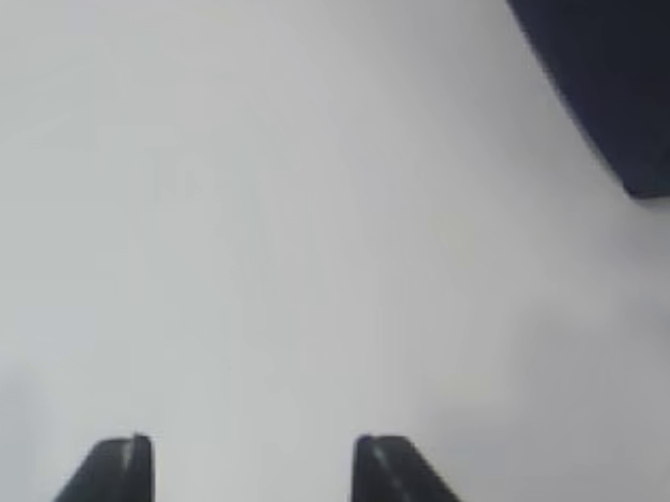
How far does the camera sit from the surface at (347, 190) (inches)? 16.9 inches.
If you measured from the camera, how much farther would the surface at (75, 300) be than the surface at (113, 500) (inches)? 11.7 inches.
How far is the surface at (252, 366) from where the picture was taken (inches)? 14.9 inches.
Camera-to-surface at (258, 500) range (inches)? 13.7 inches.
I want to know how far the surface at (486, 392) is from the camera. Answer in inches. 14.7 inches.
